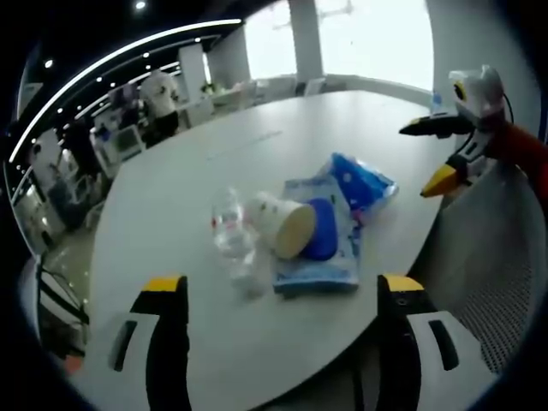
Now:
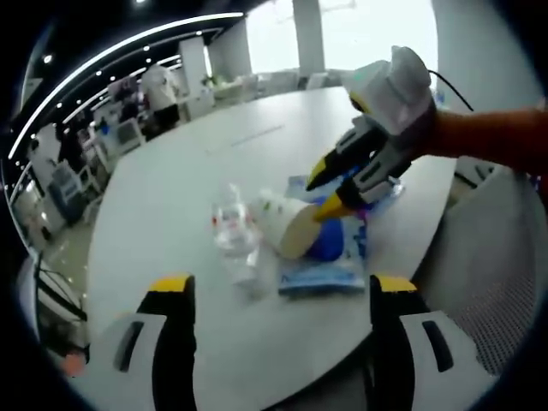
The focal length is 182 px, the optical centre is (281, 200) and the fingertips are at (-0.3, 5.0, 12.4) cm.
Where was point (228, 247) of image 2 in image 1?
[226, 247]
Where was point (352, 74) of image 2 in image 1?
[349, 78]
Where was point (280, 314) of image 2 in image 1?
[276, 312]
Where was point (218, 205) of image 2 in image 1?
[217, 208]
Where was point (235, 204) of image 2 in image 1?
[234, 206]
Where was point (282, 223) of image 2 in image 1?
[277, 224]
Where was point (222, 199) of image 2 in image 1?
[220, 202]
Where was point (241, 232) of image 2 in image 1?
[238, 233]
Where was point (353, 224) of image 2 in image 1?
[347, 224]
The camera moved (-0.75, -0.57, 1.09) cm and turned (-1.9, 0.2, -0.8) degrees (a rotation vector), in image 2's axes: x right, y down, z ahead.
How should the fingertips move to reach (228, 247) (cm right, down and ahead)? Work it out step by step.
Match in image 1: (226, 247)
Lens distortion: small
Without the rotation = (226, 247) rotated by (1.9, -0.2, 0.8) degrees = (225, 240)
Shift in y = 240 - 247 = -7 px, too small to triangulate
Depth by eye ~ 22.6 cm
Right of the camera ~ -6.9 cm
Down from the camera ~ 6.0 cm
Offset = (right, down, depth) - fingertips = (-6.9, 6.0, 22.6) - (-0.3, 5.0, 12.4) = (-6.6, 1.0, 10.2) cm
Between the fingers? no
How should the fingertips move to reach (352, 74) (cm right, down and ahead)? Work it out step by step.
Match in image 1: (349, 78)
Lens distortion: too large to triangulate
Depth by eye ~ 12.5 cm
Right of the camera ~ 6.4 cm
Down from the camera ~ -11.4 cm
Offset = (right, down, depth) - fingertips = (6.4, -11.4, 12.5) - (-0.3, 5.0, 12.4) = (6.7, -16.4, 0.1) cm
Between the fingers? no
